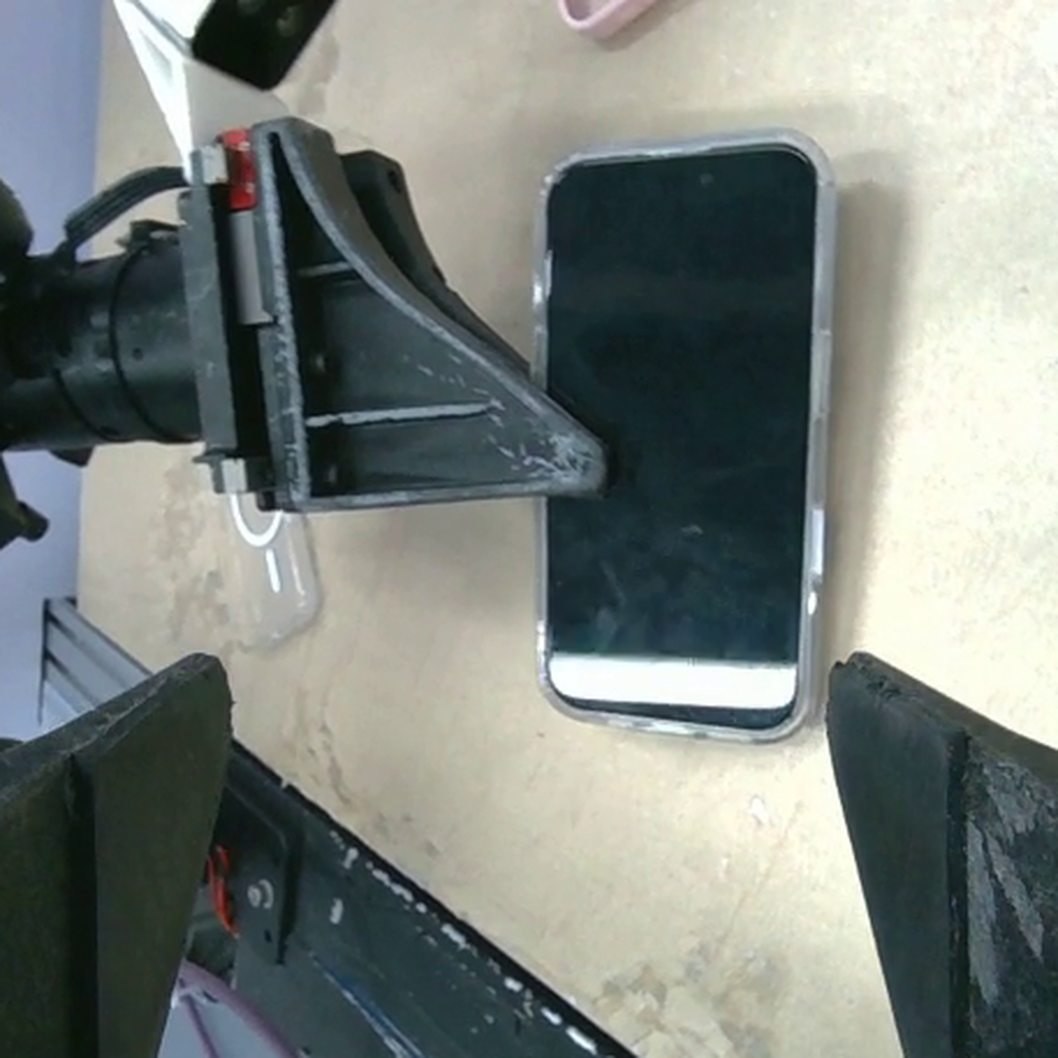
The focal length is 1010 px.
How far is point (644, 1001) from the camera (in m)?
0.315
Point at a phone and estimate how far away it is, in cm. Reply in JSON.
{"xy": [688, 225], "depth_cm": 27.2}
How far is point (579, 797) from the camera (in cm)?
33.3
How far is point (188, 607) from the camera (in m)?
0.566
